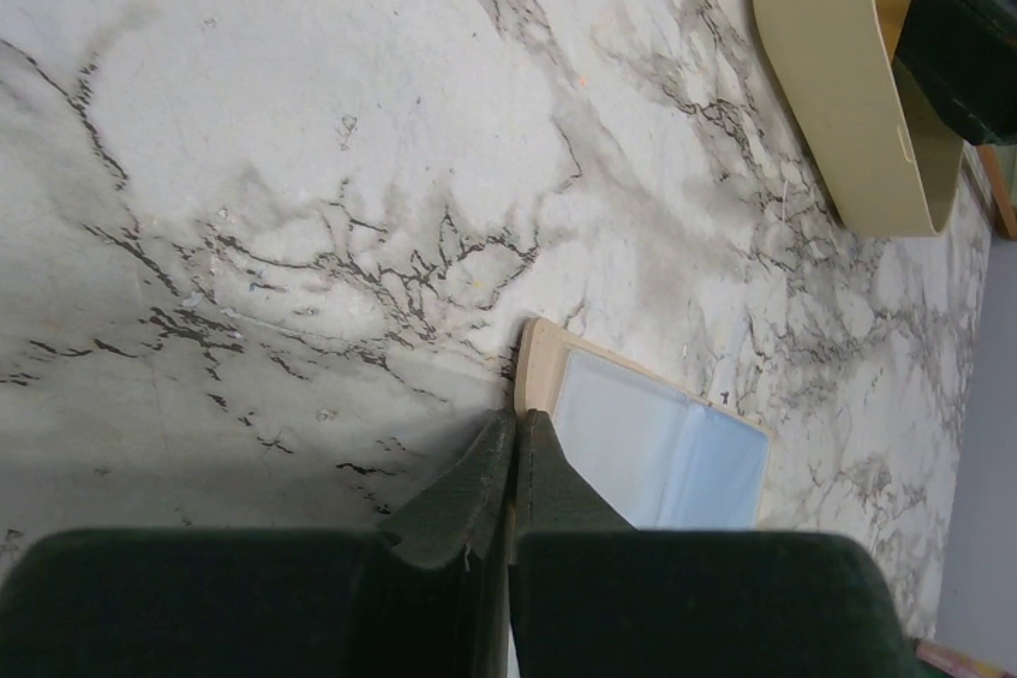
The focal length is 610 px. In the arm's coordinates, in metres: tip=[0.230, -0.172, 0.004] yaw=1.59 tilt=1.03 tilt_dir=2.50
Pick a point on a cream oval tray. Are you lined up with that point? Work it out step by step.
Cream oval tray: pixel (884, 147)
Where the gripper would land if it went straight down: (502, 419)
Gap right in the picture ≈ 0.184 m
Gap up in the picture ≈ 0.087 m
Picture right, in the arm's axes = (cos(yaw), sin(yaw)) = (cos(1.59), sin(1.59)) = (-0.019, 1.000)
Picture up, in the arm's axes = (-sin(yaw), cos(yaw)) = (-1.000, -0.019)
Move = gap right × picture right + gap up × picture up = 0.184 × (-0.019, 1.000) + 0.087 × (-1.000, -0.019) = (-0.090, 0.182) m
Target = tip + move = (0.230, -0.172) + (-0.090, 0.182) = (0.140, 0.010) m
Length of the move = √((-0.090)² + 0.182²) = 0.203 m
Lined up (within 0.02 m)? 0.203 ≥ 0.02, so no
